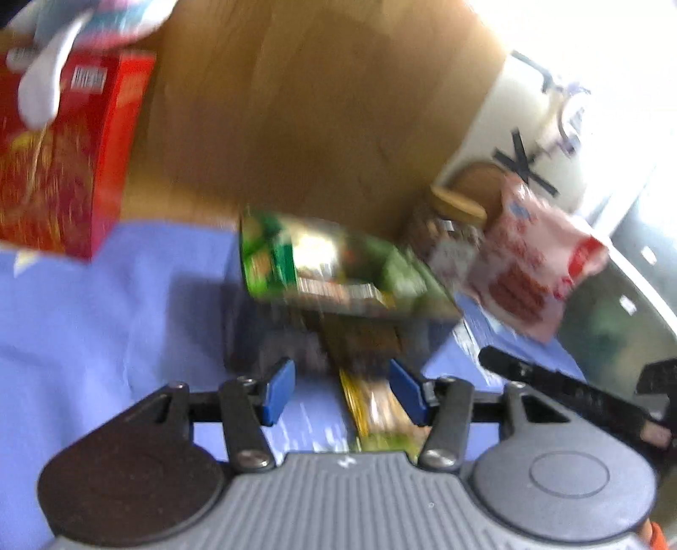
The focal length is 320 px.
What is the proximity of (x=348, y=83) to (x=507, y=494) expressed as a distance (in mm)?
393

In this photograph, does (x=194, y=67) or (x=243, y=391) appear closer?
(x=243, y=391)

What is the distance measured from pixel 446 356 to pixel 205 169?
37.7cm

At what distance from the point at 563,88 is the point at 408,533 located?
0.599m

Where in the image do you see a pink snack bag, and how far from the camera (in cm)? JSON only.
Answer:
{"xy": [532, 262], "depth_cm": 44.7}

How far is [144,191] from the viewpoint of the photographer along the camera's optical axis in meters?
0.322

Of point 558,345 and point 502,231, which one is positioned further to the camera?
point 558,345

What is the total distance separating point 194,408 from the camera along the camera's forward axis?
80 mm

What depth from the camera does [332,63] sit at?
0.293 metres

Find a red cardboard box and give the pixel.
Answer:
(63, 148)

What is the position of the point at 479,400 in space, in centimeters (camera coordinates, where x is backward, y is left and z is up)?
(-9.0, -4.2, -3.5)

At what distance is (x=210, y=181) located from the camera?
1.166 ft

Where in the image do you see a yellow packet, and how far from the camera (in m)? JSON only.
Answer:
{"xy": [377, 405], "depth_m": 0.241}

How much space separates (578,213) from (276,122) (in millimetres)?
670

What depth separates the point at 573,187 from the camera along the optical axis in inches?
21.00

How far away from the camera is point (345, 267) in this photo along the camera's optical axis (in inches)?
13.84

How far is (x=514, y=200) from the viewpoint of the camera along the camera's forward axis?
453 millimetres

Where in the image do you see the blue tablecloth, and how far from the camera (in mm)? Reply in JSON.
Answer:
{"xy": [106, 296], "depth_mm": 214}

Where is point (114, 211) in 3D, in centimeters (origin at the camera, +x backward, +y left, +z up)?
(-26.5, 25.3, 8.5)

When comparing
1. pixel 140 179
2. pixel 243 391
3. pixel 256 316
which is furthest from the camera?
pixel 140 179

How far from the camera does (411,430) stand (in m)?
0.238
